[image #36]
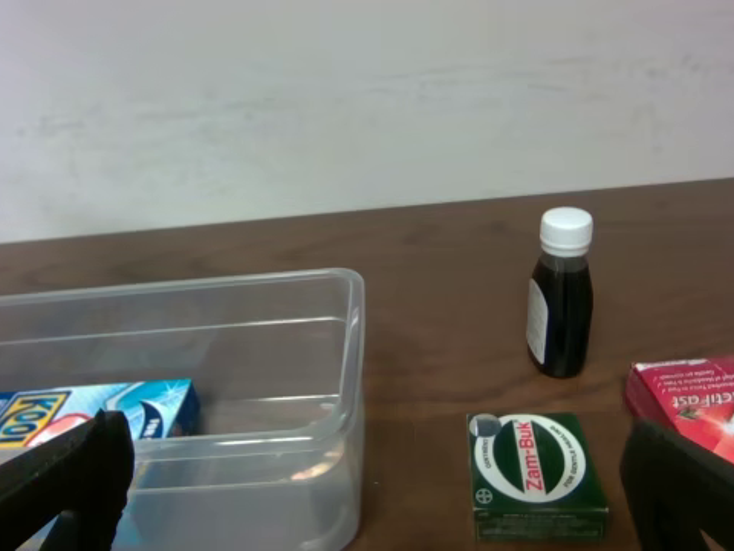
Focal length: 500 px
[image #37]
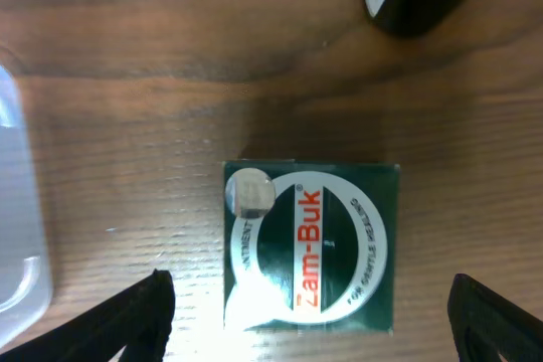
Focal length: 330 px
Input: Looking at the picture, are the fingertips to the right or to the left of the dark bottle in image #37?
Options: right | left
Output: left
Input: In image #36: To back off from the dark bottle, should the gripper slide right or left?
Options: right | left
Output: left
